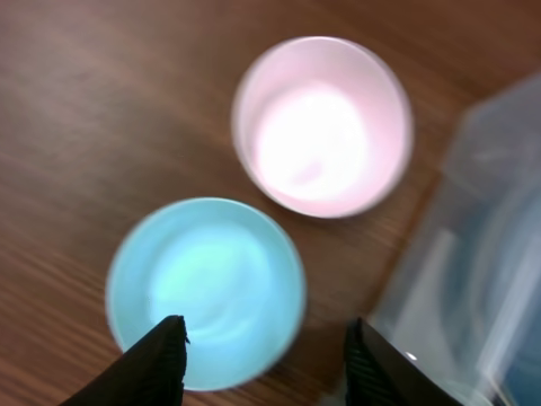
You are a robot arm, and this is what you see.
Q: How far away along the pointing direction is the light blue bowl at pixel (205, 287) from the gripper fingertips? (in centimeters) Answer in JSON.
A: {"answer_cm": 14.3}
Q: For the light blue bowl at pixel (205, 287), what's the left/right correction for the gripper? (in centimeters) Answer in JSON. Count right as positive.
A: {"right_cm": -4.5}
